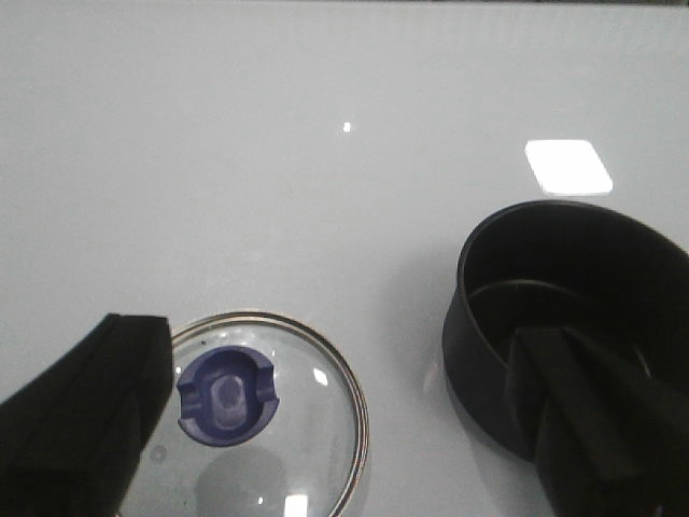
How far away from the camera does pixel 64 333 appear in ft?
1.281

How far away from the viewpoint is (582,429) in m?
0.080

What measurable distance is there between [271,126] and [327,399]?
0.314 m

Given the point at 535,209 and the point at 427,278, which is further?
the point at 427,278

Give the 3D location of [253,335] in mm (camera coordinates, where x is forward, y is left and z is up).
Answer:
(398, 69, -76)

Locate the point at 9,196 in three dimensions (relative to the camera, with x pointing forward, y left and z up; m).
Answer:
(0.476, 0.300, 0.034)

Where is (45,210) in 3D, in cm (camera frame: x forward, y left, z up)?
(46.8, 26.3, 2.1)

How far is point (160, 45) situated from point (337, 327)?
45.4cm

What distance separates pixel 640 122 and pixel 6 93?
27.96 inches

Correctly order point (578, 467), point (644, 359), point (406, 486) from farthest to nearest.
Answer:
point (644, 359) → point (406, 486) → point (578, 467)

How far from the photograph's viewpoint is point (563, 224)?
0.388 m

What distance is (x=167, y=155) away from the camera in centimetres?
52.7

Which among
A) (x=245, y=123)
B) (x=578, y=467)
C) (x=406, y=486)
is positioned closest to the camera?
(x=578, y=467)

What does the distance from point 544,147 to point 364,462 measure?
39.5cm

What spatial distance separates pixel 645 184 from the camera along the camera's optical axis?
546 mm

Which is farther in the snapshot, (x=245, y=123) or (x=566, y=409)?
(x=245, y=123)

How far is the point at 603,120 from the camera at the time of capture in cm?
61.7

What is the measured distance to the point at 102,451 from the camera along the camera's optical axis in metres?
0.076

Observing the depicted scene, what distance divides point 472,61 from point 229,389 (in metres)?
0.536

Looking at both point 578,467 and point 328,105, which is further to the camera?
point 328,105

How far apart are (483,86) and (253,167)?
1.018 ft

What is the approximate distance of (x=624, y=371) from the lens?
8.7 cm

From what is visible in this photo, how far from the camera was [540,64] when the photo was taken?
691 mm
